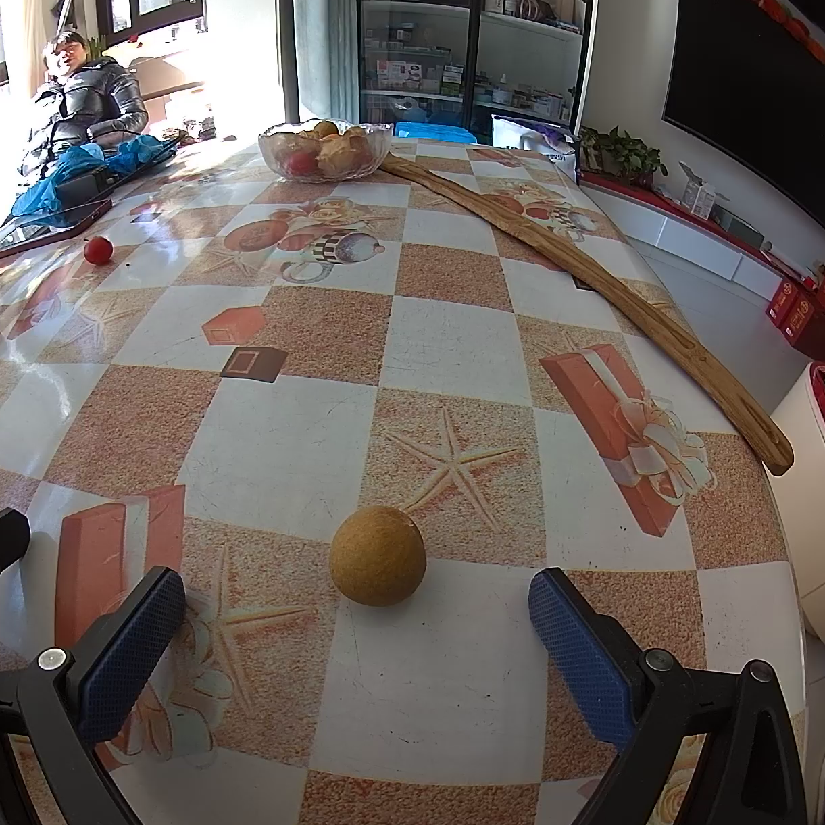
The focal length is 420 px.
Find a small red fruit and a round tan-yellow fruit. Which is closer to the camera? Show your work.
Small red fruit: at (98, 249), depth ~ 22.7 cm
Round tan-yellow fruit: at (376, 555), depth ~ 9.7 cm
Compare the depths: 9.7 < 22.7
Closer: round tan-yellow fruit
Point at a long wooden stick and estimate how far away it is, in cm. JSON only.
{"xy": [676, 341], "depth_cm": 16.6}
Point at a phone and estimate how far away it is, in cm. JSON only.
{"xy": [30, 231], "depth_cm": 30.8}
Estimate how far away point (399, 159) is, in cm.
34.7
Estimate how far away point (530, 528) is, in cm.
12.4
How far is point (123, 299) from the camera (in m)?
0.206
